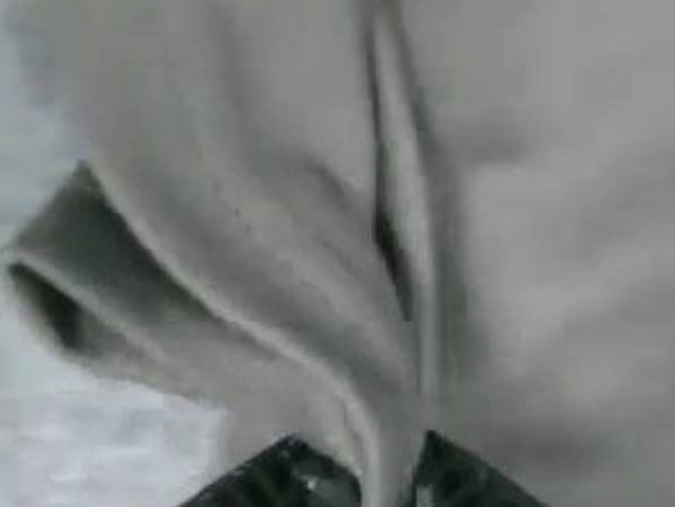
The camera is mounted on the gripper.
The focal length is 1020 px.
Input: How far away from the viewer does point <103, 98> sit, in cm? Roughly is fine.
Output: I'd estimate 12 cm.
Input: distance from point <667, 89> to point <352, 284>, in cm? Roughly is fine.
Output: Roughly 5 cm.
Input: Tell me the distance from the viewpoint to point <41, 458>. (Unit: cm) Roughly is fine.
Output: Roughly 14 cm.
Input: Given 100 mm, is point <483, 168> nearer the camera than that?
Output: no
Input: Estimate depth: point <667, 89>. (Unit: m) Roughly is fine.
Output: Estimated at 0.12 m.
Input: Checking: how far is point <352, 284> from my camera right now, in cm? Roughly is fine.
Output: Point <352, 284> sits about 12 cm away.
